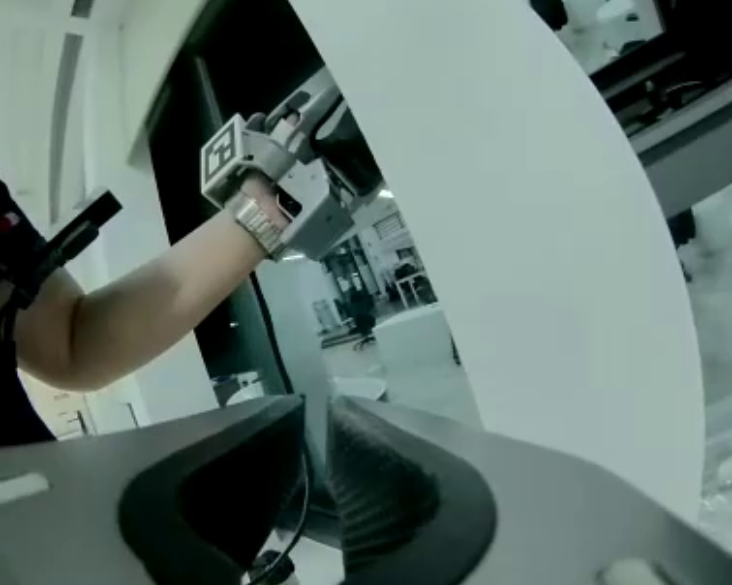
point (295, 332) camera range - 1005 millimetres.
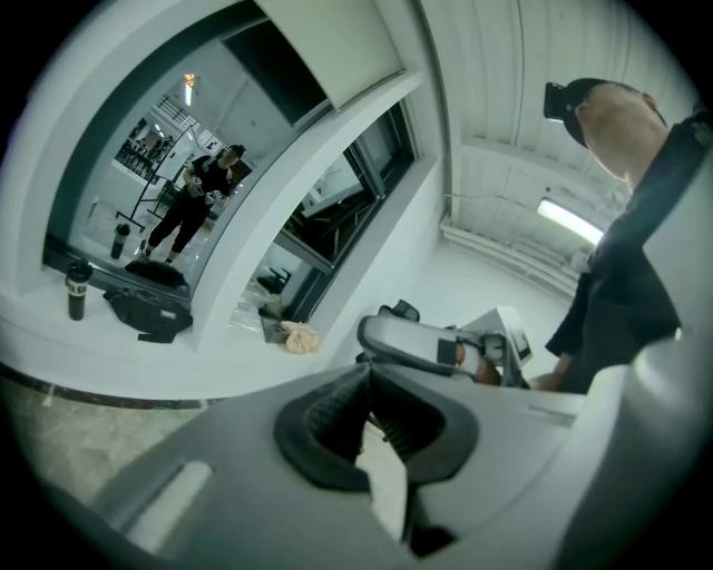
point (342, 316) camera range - 1234 millimetres.
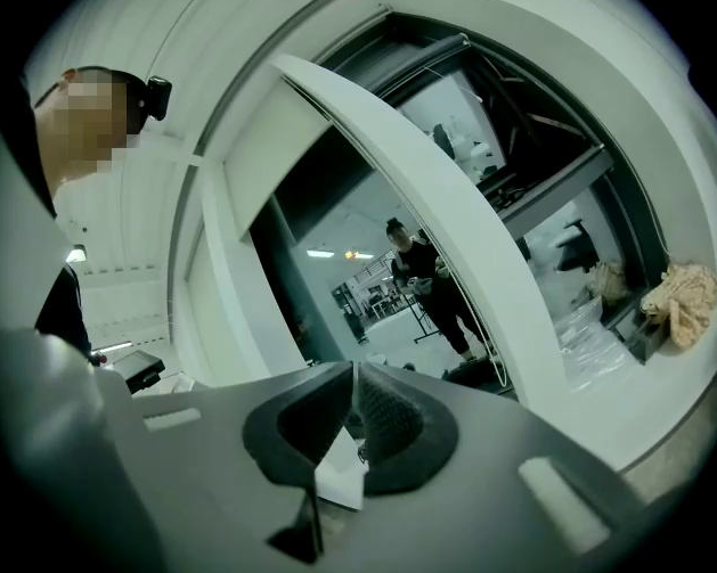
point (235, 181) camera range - 795 millimetres.
